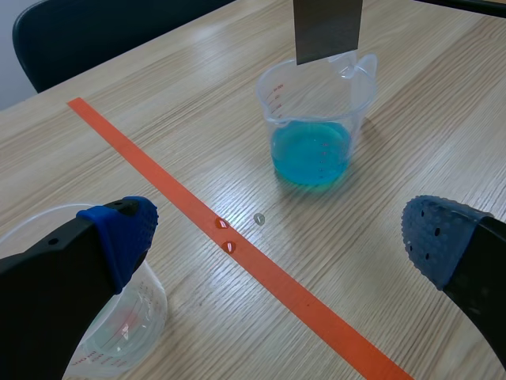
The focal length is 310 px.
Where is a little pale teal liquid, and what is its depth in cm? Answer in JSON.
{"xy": [308, 150], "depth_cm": 25.3}
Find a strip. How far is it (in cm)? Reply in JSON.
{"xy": [371, 363], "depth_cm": 19.6}
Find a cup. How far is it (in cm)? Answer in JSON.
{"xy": [315, 103], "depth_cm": 30.9}
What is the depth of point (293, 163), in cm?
27.0
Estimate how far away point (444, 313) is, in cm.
21.1
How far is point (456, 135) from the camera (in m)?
0.315
